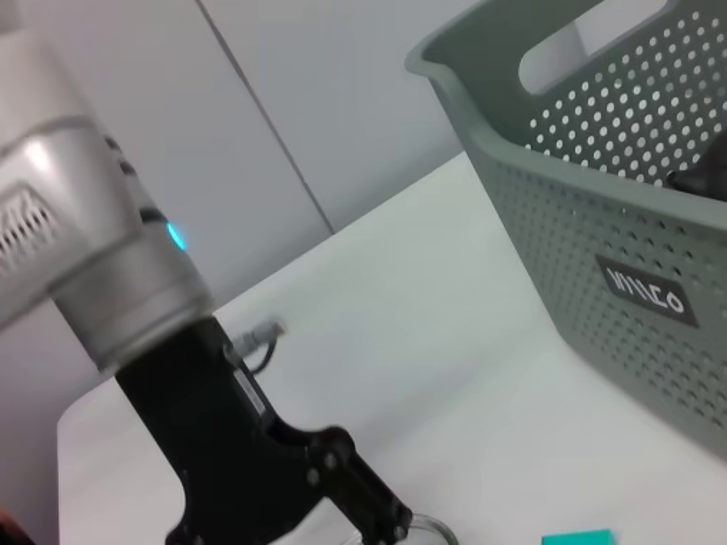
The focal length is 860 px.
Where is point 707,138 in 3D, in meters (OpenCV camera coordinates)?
(0.217, -0.085, 0.539)

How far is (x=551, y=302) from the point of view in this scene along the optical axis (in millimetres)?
468

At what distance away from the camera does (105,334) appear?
0.34 meters

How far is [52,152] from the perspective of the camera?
0.32 meters

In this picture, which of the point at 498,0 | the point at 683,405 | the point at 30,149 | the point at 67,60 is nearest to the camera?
the point at 30,149

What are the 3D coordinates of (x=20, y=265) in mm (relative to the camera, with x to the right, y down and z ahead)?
(-121, -3, 316)

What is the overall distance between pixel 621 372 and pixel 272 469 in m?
0.18

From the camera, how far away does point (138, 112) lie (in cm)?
77.7

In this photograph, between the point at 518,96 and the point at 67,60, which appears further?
the point at 67,60

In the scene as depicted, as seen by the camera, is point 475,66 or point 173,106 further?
point 173,106

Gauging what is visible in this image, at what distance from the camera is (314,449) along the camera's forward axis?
35.7 centimetres

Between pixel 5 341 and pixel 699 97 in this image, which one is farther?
pixel 5 341

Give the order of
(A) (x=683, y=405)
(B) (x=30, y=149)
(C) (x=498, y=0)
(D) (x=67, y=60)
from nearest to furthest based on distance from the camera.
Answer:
(B) (x=30, y=149)
(A) (x=683, y=405)
(C) (x=498, y=0)
(D) (x=67, y=60)

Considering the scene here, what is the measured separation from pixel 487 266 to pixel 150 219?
1.085ft

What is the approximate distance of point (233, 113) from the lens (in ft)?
2.63

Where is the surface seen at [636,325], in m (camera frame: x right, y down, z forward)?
(0.117, 0.023, 0.370)

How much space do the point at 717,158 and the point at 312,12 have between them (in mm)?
422

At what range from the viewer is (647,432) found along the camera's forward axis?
0.42 meters

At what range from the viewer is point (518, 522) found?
1.367 feet

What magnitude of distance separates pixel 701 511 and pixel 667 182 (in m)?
0.23

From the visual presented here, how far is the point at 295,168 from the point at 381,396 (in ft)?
1.10

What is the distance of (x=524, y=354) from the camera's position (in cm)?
52.3

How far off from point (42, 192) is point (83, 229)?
0.74 inches
